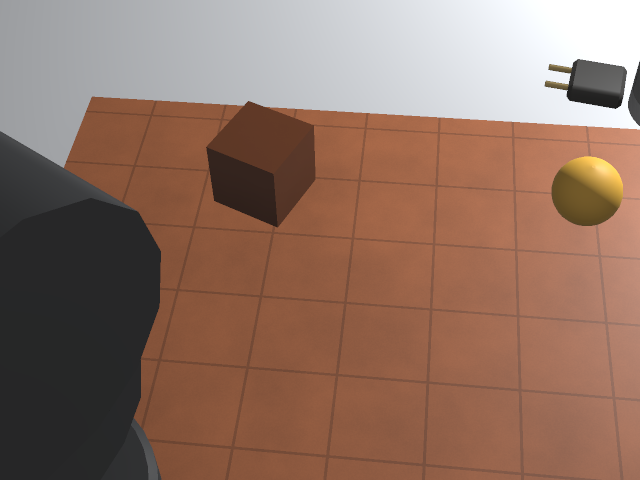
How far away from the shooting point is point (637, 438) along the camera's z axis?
20.18 inches

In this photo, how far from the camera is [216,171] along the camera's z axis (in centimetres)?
60.6

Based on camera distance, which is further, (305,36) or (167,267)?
(305,36)

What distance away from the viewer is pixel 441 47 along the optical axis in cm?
73.2

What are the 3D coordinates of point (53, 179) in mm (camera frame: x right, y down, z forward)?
(-69, -16, 253)

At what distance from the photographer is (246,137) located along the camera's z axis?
598 mm

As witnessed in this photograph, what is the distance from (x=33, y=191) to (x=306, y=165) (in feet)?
1.248

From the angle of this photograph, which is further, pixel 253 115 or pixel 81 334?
pixel 253 115

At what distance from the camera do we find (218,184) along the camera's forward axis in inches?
24.19

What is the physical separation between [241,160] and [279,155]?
23 millimetres

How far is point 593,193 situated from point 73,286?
39.4 cm

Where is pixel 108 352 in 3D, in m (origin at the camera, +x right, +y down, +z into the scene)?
(-0.063, 0.033, 0.289)

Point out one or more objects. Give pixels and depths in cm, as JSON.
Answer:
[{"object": "charger", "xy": [592, 83], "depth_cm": 68.0}, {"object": "block", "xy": [262, 163], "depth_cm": 58.3}]

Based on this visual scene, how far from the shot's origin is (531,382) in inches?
21.11

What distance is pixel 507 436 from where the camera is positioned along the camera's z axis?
0.515 metres

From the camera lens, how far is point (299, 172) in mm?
612

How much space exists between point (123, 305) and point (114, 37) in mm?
504

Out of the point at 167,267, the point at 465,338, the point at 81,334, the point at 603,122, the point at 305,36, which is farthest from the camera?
the point at 305,36
